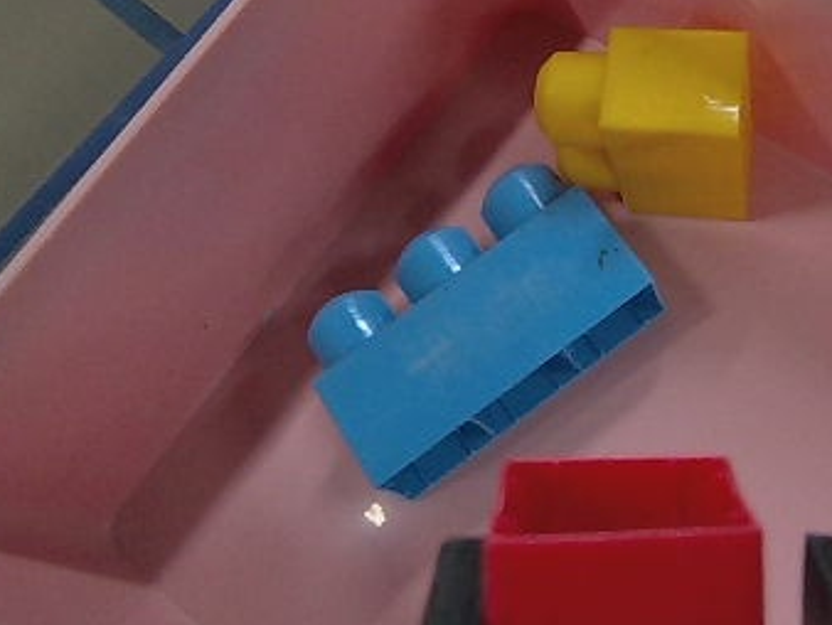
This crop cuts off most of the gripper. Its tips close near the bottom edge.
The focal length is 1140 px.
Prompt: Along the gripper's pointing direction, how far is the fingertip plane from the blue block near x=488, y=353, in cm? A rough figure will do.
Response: Approx. 16cm.

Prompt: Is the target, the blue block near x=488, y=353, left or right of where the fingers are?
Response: Confirmed: left.

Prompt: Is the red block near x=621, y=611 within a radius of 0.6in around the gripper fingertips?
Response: nope

